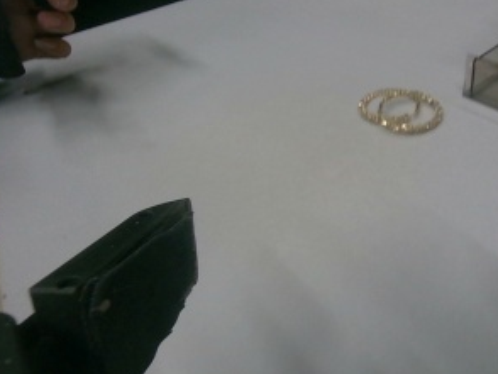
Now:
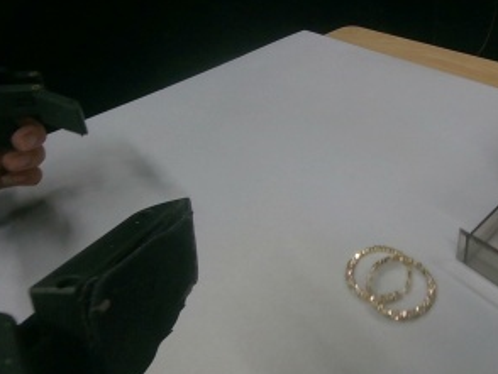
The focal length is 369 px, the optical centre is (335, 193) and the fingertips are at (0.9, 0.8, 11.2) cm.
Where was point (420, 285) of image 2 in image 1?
[428, 111]
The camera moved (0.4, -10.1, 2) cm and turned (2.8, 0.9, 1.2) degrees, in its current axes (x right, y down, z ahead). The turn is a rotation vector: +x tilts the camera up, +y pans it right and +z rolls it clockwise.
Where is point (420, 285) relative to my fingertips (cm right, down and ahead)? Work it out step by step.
Same point in image 1: (428, 111)
Lens distortion: small
Corrected for the turn = (428, 111) rotated by (-2.8, -0.9, -1.2) degrees = (419, 128)
Disparity in y = 128 − 285 = -157 px
Pixels from centre = 128 − 193 = -65 px
Depth = (focal length × move down − pixels from centre × move ahead) / disparity = (369 × (-10.1) − (-65) × 2) / (-157) = (-3726.9 − (-130)) / (-157) = -3596.9 / (-157) = 22.9 cm
Right of the camera = (x − centre x) × depth / focal length = (420 − 335) × 22.9 / 369 = 5.3 cm
Down from the camera = (y − centre y) × depth / focal length = (285 − 193) × 22.9 / 369 = 5.7 cm
Offset = (right, down, depth) − fingertips = (5.3, 5.7, 22.9) − (0.9, 0.8, 11.2) = (4.4, 4.9, 11.7) cm
Between the fingers? no
